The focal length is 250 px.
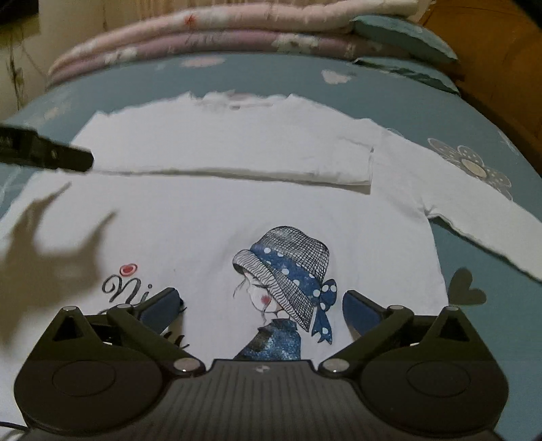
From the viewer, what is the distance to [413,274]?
0.153m

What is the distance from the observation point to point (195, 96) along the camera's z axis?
15.29 inches

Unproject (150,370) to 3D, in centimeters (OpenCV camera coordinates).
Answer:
(-2.8, 3.4, 5.2)

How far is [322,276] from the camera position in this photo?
0.513 ft

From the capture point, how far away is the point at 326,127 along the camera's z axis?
290 mm

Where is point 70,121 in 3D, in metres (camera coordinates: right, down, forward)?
(-0.408, -0.237, 0.381)

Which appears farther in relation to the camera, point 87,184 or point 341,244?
point 87,184

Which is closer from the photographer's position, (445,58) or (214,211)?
(214,211)

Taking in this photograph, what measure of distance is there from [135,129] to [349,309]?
1.126 feet

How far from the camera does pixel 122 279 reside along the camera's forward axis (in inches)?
6.01

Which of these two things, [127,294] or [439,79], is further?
[439,79]

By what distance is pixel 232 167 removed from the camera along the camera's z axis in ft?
0.755

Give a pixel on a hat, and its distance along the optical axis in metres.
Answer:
[288,271], 0.159 metres

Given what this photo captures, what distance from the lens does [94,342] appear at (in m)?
0.058

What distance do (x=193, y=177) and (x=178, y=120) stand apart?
0.484 feet

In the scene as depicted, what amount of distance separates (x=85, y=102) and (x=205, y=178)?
21.50 inches

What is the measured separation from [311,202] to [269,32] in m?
0.876

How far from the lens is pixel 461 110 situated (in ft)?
1.570
